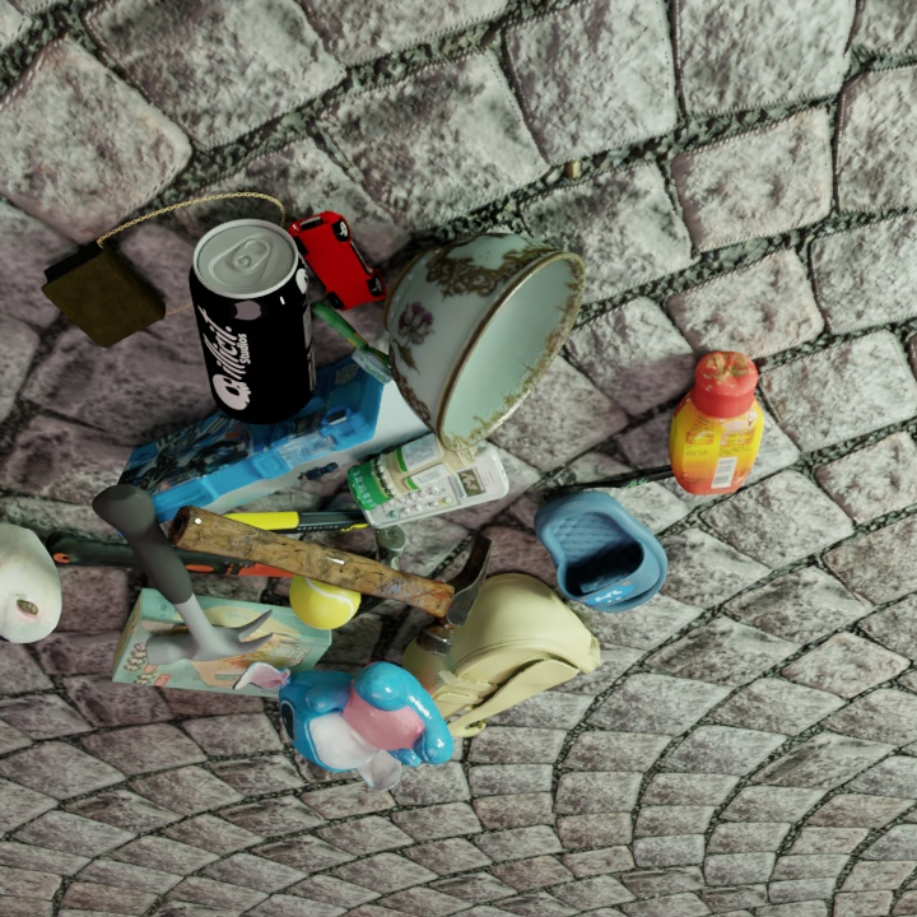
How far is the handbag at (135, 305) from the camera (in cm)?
83.4
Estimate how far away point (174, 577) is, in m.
0.980
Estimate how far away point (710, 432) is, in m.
0.931
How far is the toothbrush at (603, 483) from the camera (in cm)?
103.7
